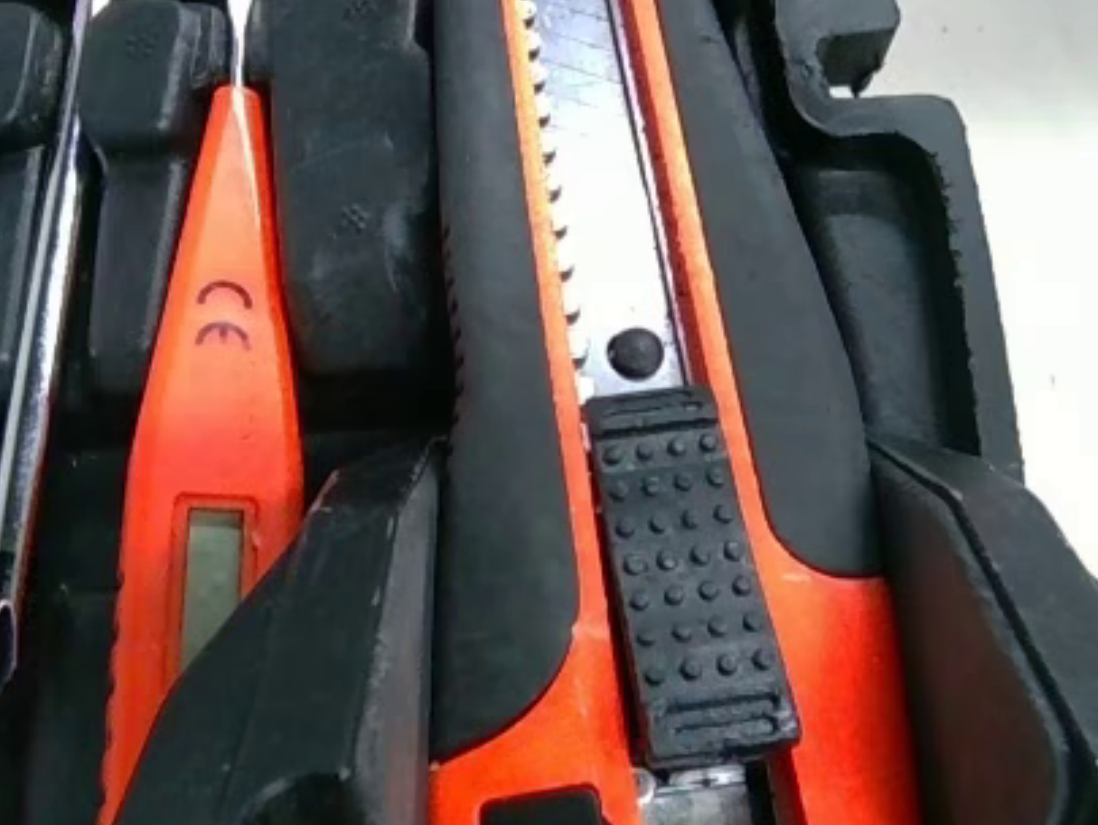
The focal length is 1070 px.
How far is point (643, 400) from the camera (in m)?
0.10
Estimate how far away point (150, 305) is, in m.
0.11
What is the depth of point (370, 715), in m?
0.07
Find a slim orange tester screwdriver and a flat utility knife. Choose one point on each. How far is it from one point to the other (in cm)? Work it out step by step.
Slim orange tester screwdriver: at (210, 413), depth ≈ 10.5 cm
Flat utility knife: at (641, 384), depth ≈ 10.4 cm
Gap in the image plane ≈ 4.2 cm
Depth gap = 10.5 - 10.4 = 0.1 cm
Total distance = √(gap in the image plane² + depth gap²) = √(4.2² + 0.1²) = 4.2 cm
